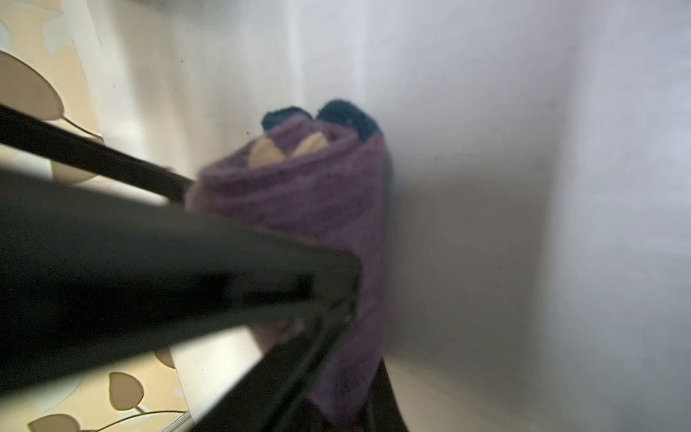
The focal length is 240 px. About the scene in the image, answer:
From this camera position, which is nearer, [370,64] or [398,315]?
[370,64]

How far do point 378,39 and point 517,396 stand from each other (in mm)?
98

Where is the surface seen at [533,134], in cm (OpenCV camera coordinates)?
(3.8, -1.5, 4.9)

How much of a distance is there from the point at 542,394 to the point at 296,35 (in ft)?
0.396

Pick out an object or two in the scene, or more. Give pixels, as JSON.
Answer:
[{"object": "pale beige sock", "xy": [266, 154]}]

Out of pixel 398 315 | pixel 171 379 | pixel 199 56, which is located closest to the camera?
pixel 398 315

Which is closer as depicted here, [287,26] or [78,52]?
[287,26]

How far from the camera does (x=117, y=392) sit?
532 millimetres

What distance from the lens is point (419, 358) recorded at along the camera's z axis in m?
0.086

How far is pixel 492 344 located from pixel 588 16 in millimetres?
70

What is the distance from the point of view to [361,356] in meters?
0.066

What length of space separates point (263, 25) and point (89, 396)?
2.526 feet

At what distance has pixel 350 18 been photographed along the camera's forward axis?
66 millimetres

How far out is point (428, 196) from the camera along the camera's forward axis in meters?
0.067

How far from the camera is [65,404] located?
1.560 ft

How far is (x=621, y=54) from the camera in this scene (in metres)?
0.039

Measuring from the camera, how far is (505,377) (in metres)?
0.067

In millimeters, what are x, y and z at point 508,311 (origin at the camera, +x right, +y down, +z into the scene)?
(42, 23, 62)
